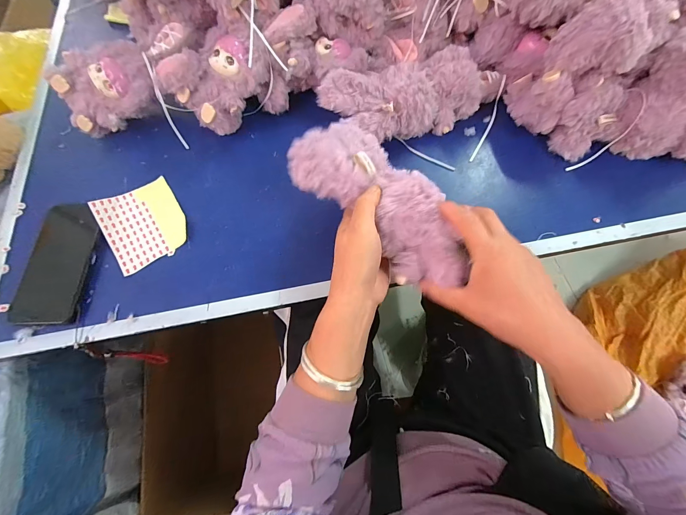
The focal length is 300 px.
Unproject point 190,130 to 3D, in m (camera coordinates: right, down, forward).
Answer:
(-0.234, -0.196, 0.464)

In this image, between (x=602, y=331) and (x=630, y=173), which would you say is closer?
(x=630, y=173)

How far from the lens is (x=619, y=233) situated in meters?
0.379

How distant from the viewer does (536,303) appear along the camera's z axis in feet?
0.813

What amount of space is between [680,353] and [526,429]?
632 mm

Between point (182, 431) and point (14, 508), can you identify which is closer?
point (14, 508)

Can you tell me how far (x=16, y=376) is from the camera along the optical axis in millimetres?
382

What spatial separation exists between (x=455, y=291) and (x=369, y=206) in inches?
4.59

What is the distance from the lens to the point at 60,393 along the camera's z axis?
42.2 cm

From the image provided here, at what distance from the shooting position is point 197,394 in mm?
764

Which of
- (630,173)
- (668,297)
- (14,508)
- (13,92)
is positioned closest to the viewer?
(14,508)

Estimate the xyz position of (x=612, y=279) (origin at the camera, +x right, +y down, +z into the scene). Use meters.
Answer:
(0.752, 0.063, 0.842)

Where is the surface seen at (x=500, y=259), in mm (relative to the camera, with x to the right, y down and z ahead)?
(137, 2, 261)

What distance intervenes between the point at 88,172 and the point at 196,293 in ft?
0.881

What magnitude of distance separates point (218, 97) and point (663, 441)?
1.971 feet

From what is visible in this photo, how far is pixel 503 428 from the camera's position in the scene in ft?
1.373

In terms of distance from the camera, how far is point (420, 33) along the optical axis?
1.443ft

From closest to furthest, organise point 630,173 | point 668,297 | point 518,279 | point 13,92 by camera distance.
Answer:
1. point 518,279
2. point 630,173
3. point 13,92
4. point 668,297

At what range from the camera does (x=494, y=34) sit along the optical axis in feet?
1.380

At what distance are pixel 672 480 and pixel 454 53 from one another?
19.50 inches

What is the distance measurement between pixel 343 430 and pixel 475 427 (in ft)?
0.796

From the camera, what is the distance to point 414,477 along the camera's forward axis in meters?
0.332

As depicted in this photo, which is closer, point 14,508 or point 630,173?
point 14,508
